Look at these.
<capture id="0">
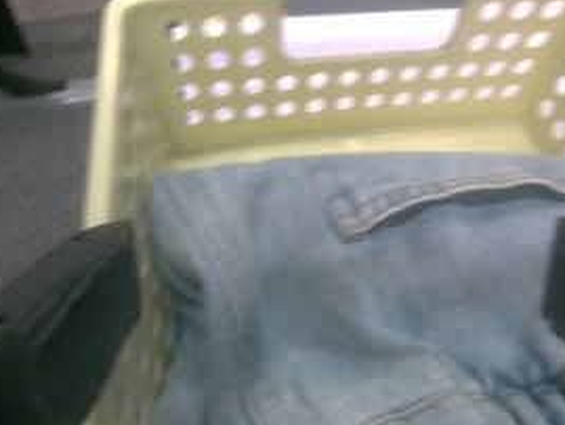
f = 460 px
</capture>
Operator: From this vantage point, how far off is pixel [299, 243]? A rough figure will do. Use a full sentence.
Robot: Looking through the camera, pixel [299, 243] is about 149 millimetres away.
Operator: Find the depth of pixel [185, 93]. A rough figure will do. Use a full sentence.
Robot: Along the camera's viewing axis, pixel [185, 93] is 205 millimetres out.
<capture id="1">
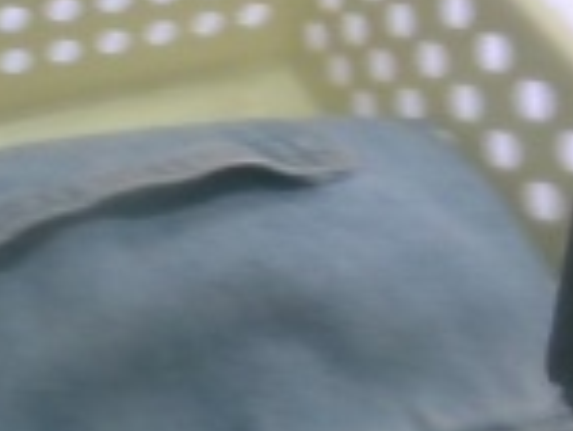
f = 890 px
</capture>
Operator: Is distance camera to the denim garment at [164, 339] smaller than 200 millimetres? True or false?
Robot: True.
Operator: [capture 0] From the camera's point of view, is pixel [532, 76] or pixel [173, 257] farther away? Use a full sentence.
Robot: Checking pixel [173, 257] against pixel [532, 76], the farther from the camera turns out to be pixel [532, 76].
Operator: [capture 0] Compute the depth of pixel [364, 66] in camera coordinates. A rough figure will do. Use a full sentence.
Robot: The distance from the camera to pixel [364, 66] is 209 millimetres.
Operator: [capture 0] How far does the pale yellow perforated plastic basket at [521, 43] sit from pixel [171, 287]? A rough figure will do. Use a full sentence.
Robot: The vector from pixel [171, 287] to the pale yellow perforated plastic basket at [521, 43] has a length of 192 millimetres.
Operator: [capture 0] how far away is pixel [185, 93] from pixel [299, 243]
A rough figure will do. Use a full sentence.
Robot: The actual distance between pixel [299, 243] and pixel [185, 93] is close to 98 millimetres.
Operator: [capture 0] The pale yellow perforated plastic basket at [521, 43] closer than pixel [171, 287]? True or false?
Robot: False.
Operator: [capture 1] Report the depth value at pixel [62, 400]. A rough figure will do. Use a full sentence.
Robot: The camera is separated from pixel [62, 400] by 160 millimetres.
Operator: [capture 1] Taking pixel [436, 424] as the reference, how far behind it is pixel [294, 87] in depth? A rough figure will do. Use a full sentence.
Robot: Depth-wise, pixel [294, 87] exceeds pixel [436, 424] by 116 millimetres.
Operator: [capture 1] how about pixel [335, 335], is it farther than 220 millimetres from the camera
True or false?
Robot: False.
